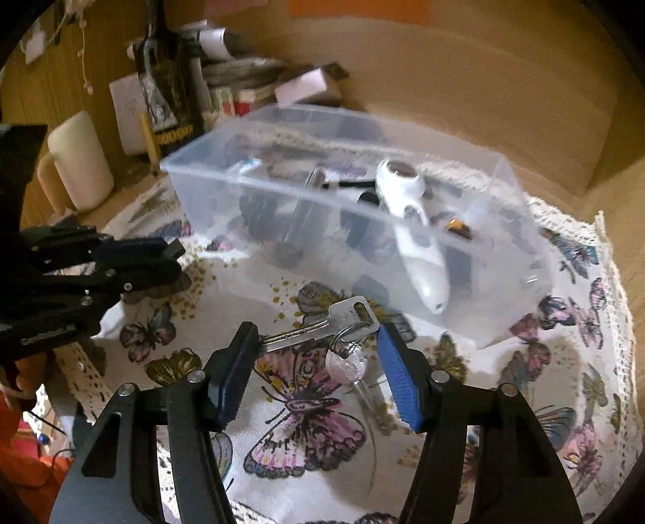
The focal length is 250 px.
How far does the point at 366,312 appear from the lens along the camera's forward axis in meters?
0.13

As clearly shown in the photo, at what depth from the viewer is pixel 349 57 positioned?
26.1cm

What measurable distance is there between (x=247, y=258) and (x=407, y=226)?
12.3cm

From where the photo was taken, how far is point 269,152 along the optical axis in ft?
0.96

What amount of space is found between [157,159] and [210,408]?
409 mm

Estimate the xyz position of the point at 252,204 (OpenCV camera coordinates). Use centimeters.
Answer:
(-3.7, -3.7, 13.9)

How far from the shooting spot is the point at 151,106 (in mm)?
217

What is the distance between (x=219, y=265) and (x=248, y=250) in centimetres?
2.6

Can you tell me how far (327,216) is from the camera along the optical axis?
120mm

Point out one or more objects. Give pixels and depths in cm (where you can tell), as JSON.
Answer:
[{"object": "cream candle", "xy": [80, 161]}, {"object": "ring", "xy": [335, 340]}, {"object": "box", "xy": [323, 194], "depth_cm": 11.5}]

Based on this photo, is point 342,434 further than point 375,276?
No

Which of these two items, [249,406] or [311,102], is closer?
[249,406]

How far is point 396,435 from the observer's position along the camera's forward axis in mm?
108

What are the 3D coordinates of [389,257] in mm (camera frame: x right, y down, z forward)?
(37, -5, 124)

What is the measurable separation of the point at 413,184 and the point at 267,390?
0.19 metres

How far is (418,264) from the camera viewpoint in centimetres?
11.7

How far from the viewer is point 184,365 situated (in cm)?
13.1
